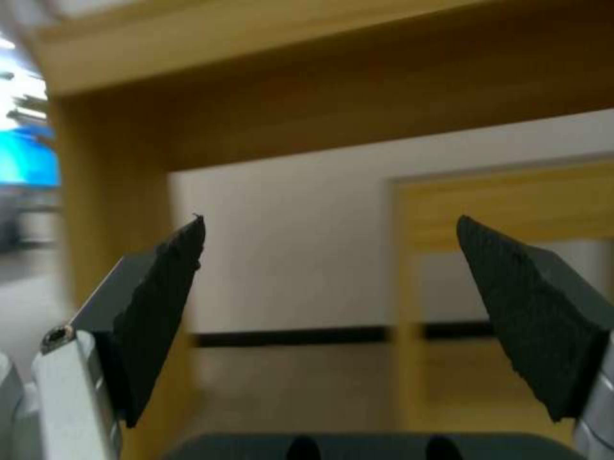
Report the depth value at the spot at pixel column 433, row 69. Approx. 75.1 cm
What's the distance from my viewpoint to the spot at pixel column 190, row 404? Approx. 98.8 cm
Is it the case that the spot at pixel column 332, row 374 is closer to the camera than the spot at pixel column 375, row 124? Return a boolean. False
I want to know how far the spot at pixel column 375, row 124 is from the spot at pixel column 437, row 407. Approx. 52.2 cm
